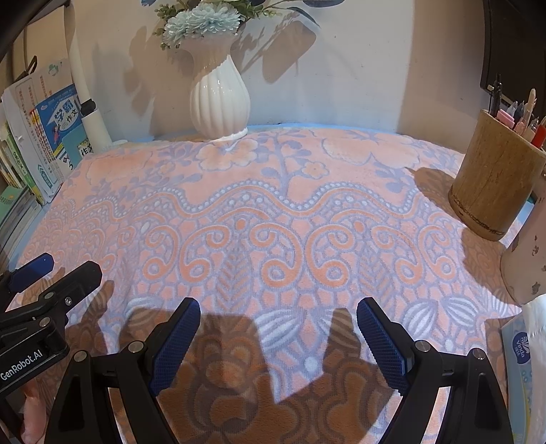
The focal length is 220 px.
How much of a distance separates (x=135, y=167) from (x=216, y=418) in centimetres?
32.2

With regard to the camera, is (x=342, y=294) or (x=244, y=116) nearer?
(x=342, y=294)

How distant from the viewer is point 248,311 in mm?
127

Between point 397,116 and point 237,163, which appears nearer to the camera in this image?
point 237,163

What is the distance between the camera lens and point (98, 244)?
0.18m

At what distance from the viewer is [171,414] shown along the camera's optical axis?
0.08 metres

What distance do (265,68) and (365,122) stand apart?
20.1 centimetres

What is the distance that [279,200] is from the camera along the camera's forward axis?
200mm

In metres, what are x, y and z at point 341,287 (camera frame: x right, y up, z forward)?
(0.045, -0.042, 0.135)

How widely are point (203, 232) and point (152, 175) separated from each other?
5.68 inches

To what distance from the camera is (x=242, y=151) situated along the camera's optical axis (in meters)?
0.27

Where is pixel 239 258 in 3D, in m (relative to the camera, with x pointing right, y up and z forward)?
(-0.024, -0.026, 0.156)

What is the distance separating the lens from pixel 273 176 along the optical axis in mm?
227

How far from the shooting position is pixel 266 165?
0.24 metres

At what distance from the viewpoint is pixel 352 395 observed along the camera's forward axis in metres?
0.09

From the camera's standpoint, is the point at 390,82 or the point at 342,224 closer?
the point at 342,224

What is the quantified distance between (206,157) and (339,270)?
0.707ft

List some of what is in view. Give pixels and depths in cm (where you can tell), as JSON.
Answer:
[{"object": "pink container", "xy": [531, 248]}, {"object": "tissue pack", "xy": [525, 352]}, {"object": "cloth", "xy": [274, 208], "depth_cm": 19.2}, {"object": "wooden pen holder", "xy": [495, 180]}]
